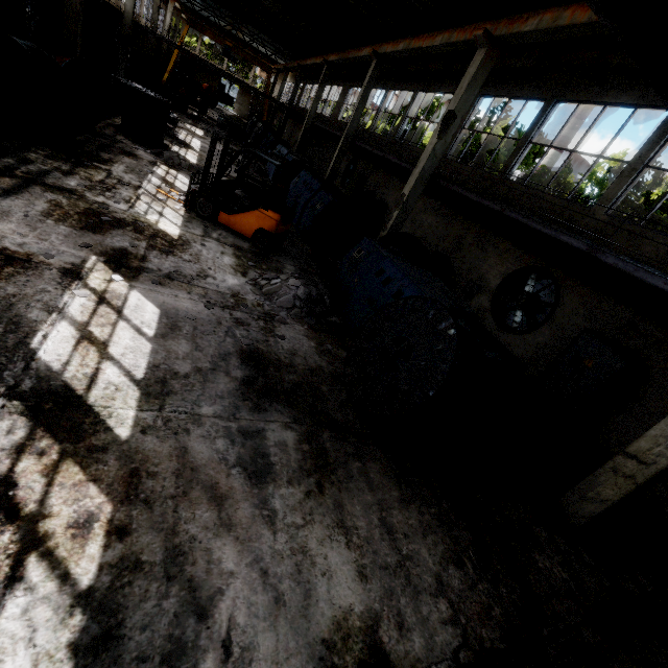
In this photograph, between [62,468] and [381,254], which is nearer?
[62,468]

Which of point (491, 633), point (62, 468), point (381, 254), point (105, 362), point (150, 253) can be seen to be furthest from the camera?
point (381, 254)

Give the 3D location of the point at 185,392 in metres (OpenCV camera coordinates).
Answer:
(-1.95, 0.77, 4.38)

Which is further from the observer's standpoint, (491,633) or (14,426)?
(491,633)

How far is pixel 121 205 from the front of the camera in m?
8.09

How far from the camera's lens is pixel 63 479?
300 centimetres

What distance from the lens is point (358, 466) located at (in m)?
4.68

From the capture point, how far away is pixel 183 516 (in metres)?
3.19

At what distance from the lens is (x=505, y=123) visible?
22.3 meters

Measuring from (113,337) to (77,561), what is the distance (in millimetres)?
2828

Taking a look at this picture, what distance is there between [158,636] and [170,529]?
759 millimetres

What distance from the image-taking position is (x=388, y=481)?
15.4 feet

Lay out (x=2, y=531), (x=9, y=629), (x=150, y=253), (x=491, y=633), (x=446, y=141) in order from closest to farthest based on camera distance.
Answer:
(x=9, y=629), (x=2, y=531), (x=491, y=633), (x=150, y=253), (x=446, y=141)

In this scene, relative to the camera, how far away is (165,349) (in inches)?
191

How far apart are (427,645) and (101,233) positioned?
8.21 m

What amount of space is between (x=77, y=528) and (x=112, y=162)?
36.7ft

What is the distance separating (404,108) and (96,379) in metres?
35.4

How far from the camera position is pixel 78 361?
4047 millimetres

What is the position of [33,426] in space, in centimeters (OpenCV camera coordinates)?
(-291, 90, 324)

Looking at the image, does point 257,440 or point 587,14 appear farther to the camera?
point 587,14

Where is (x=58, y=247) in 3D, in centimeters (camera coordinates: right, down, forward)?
(-467, -146, 567)

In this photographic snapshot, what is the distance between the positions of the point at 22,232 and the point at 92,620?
19.8 ft

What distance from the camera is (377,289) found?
24.6 feet
